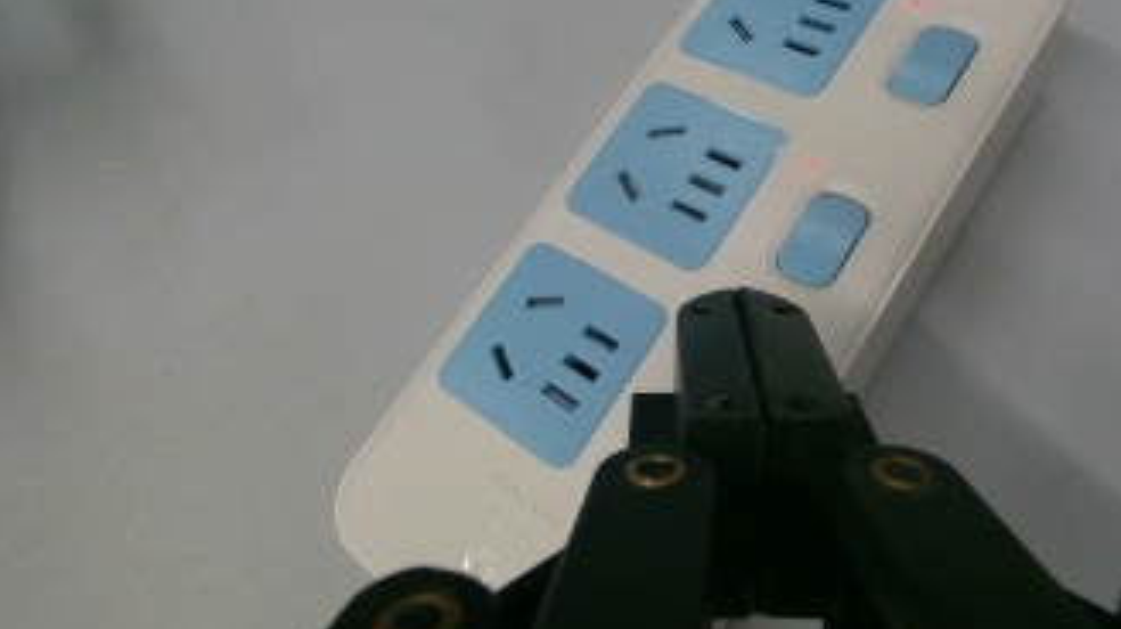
If the camera were level and pointing due south, would the power strip be toward the east or west?
A: east B: west
=> B: west
If you covered the left half of this photo with your hand, would most of the power strip still be visible?
A: yes B: no
=> A: yes
Panning which way, left or right, would bring the blue switch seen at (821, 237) through the centre of the view before it exits?
A: right B: left
=> A: right
